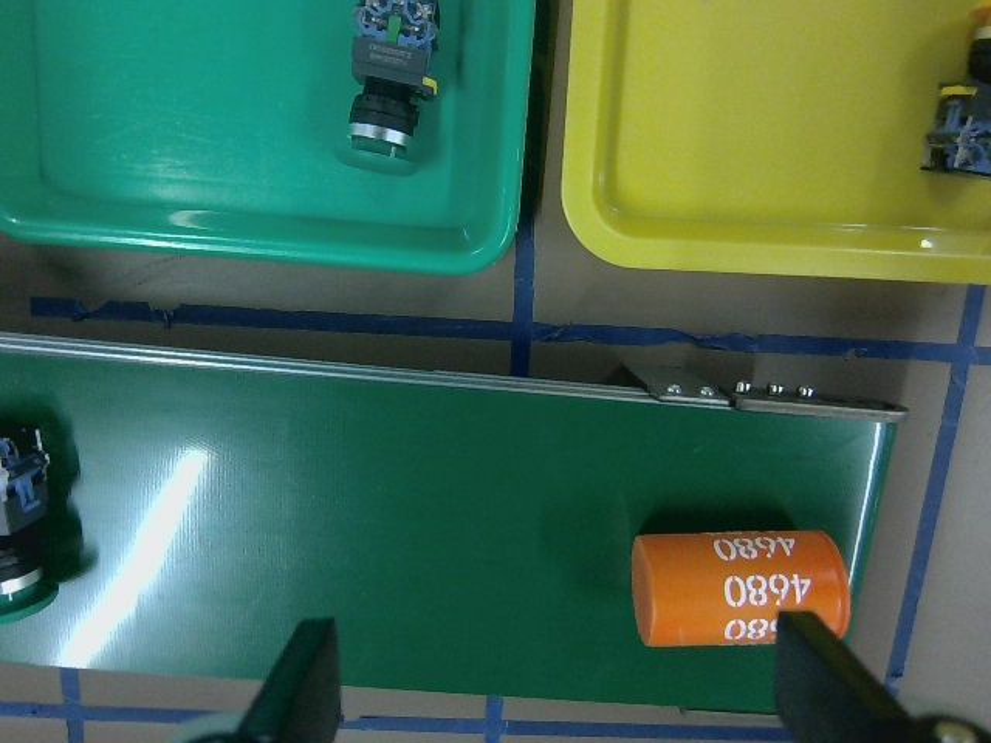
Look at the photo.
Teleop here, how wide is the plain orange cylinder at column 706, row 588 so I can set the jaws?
Roughly 44 mm.
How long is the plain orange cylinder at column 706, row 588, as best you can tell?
Roughly 83 mm.
